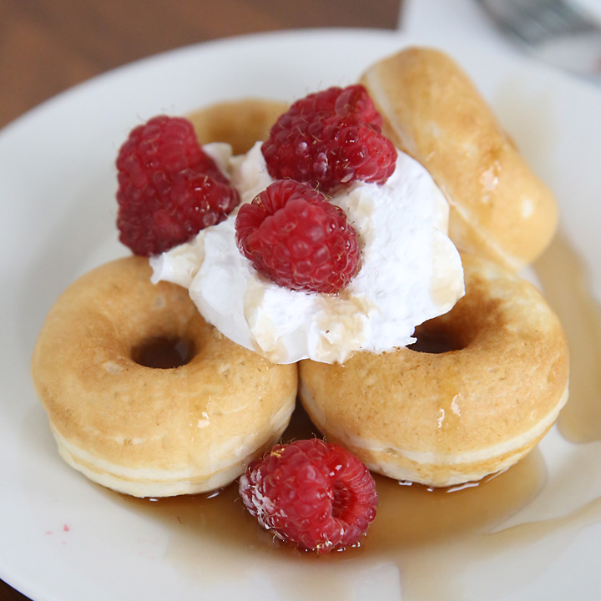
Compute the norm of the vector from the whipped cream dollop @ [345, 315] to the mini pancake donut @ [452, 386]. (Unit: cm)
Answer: 2.3 centimetres
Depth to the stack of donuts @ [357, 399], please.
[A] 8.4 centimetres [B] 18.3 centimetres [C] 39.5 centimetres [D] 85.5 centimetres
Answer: B
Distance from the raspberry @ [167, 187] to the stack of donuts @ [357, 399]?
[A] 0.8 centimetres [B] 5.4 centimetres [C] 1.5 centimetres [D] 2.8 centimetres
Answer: B
